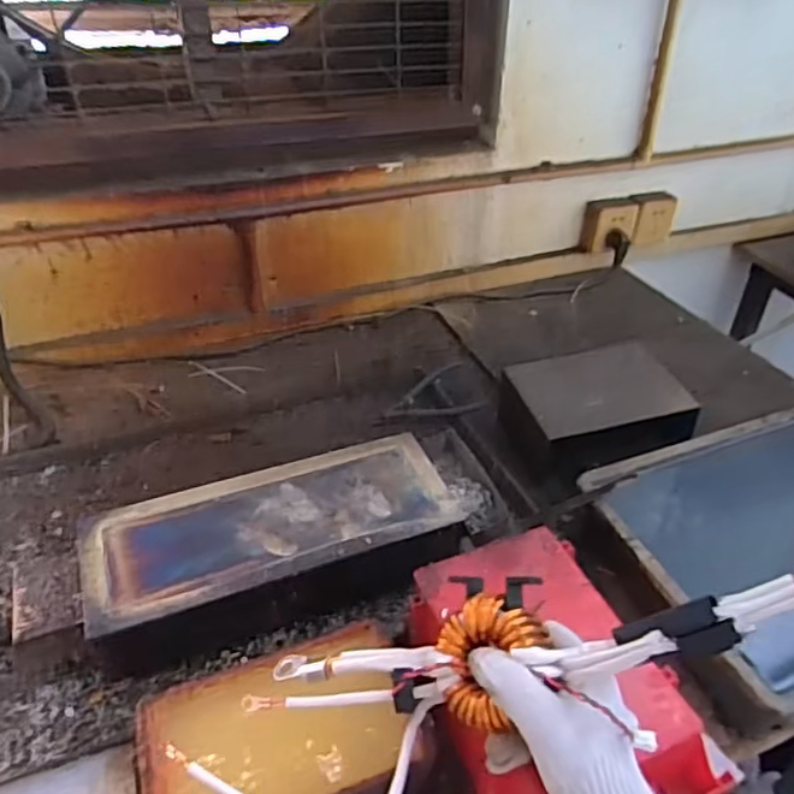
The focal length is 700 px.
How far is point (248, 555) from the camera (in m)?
0.644
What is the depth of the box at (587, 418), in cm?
90.2
